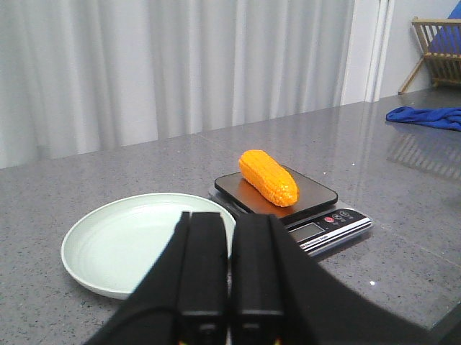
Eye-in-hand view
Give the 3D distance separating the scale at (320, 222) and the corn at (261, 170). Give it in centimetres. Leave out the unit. 10.2
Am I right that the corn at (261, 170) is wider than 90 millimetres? No
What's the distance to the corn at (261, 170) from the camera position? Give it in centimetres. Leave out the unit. 48.3
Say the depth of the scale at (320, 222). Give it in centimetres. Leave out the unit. 45.1
